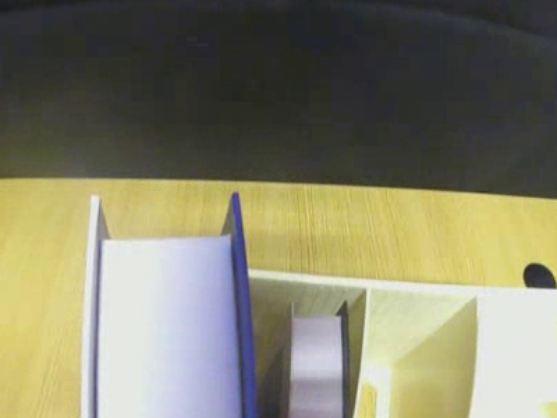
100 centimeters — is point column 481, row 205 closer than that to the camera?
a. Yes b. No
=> a.
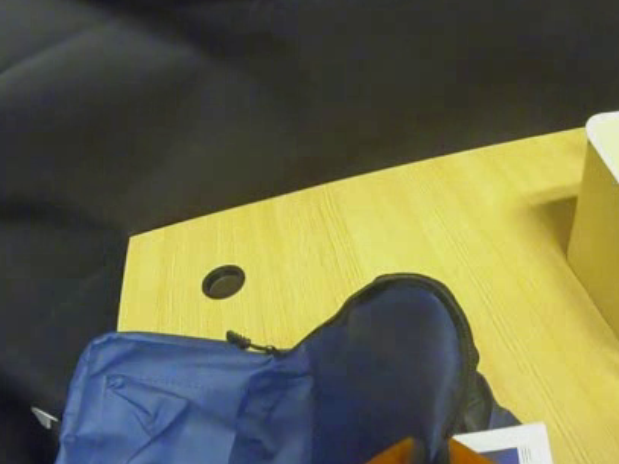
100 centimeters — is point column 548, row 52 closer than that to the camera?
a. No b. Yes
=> b.
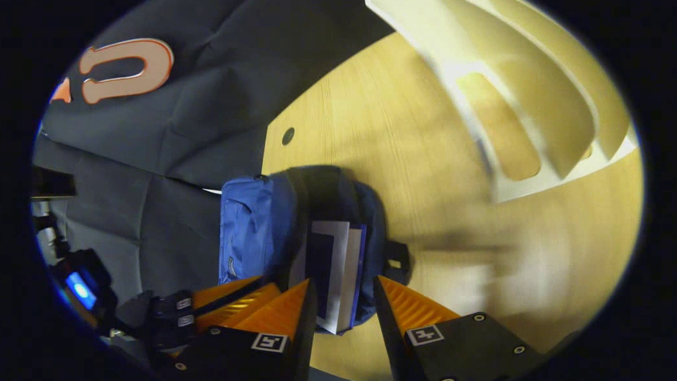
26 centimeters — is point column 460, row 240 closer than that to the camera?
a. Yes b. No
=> a.
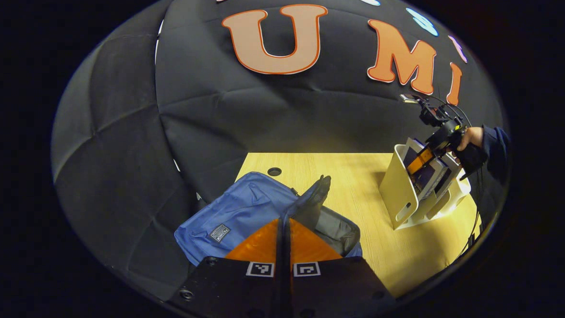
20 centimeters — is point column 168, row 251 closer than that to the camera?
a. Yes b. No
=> b.
